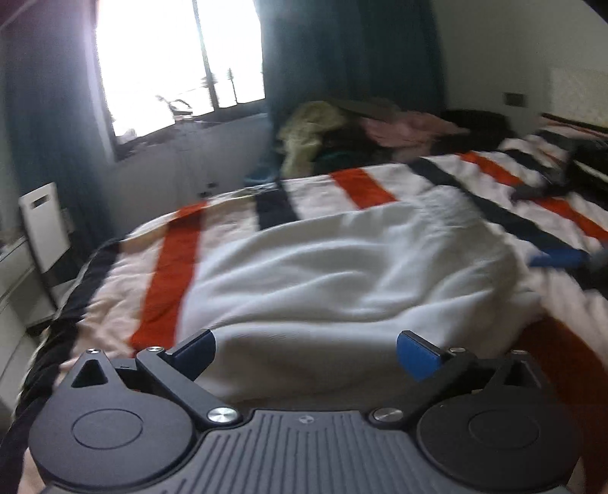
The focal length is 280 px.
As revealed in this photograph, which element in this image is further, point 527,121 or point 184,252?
point 527,121

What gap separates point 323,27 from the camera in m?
1.296

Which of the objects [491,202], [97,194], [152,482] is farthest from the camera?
[97,194]

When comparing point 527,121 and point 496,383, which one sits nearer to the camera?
point 496,383

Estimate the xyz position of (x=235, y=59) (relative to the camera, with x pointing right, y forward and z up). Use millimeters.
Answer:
(-466, 1446, 1328)

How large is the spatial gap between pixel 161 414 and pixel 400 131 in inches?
58.84

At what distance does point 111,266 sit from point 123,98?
64.52 inches

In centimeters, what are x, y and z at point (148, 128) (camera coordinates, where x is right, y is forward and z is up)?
(-104.9, 150.6, 89.8)

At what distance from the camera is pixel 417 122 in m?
1.298

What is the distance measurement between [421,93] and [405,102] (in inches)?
6.81

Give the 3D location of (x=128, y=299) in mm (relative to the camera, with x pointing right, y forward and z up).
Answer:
(-274, 370, -54)

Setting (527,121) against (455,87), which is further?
(455,87)

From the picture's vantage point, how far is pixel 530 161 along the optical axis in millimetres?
609

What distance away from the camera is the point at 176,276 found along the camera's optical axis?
0.420 m

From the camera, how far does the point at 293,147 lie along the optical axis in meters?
1.326

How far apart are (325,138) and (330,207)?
90.2 centimetres

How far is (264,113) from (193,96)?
512 mm

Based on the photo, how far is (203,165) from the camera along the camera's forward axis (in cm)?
156.6

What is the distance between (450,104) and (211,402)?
2373 millimetres

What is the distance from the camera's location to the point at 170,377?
0.076 m

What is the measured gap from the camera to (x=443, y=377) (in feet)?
0.248

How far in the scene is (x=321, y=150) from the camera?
1.294 meters

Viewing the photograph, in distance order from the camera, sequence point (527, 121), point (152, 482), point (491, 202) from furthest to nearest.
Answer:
point (527, 121) → point (491, 202) → point (152, 482)
